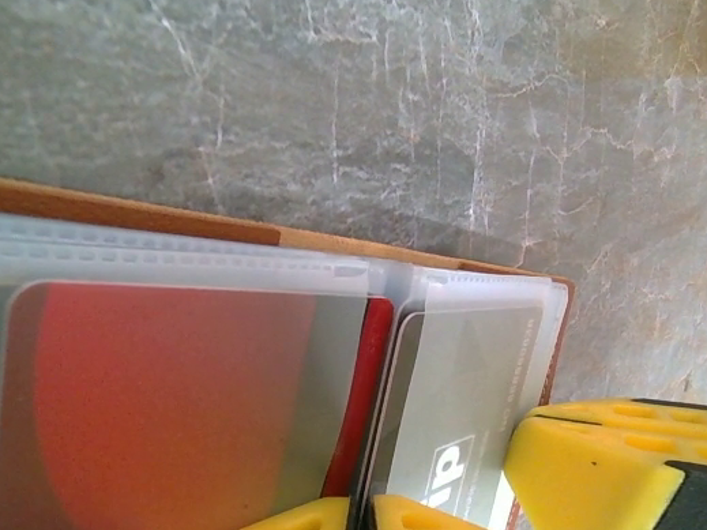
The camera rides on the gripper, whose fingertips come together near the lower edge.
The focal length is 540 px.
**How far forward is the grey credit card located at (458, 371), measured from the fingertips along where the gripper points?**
approx. 2.2 cm

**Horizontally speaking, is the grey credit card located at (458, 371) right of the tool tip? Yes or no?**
yes

